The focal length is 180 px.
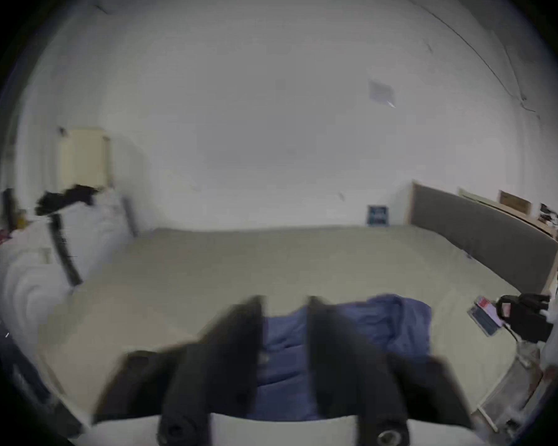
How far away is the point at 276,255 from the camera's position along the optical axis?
0.827m

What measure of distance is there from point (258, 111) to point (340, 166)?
63.7 cm

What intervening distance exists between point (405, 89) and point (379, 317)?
1598 millimetres

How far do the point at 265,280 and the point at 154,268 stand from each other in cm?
51.7

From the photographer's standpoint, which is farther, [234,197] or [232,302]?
[234,197]

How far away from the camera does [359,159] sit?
1071 mm

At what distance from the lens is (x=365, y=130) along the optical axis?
1.010 meters

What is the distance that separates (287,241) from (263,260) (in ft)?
0.796

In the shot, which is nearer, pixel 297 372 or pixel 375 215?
pixel 297 372

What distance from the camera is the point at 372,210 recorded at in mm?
1176

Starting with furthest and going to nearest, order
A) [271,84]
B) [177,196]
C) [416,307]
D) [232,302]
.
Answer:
[177,196] → [271,84] → [232,302] → [416,307]

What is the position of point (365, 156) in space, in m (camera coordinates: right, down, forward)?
(0.590, -0.460, 1.065)

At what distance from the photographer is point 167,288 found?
54.3cm

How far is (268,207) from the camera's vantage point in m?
1.148

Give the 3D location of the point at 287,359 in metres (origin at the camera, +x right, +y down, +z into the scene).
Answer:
(0.015, 0.310, 0.321)

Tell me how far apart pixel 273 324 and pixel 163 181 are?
1178 millimetres

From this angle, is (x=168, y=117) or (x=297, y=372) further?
(x=168, y=117)

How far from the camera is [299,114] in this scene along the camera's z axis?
0.978 m

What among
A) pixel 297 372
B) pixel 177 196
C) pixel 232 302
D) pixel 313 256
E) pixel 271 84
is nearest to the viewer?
pixel 297 372

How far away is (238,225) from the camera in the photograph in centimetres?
117.8

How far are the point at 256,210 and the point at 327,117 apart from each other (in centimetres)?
77.7

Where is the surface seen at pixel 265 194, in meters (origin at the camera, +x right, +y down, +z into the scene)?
(-0.086, -0.186, 1.123)

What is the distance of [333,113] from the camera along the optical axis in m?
0.977
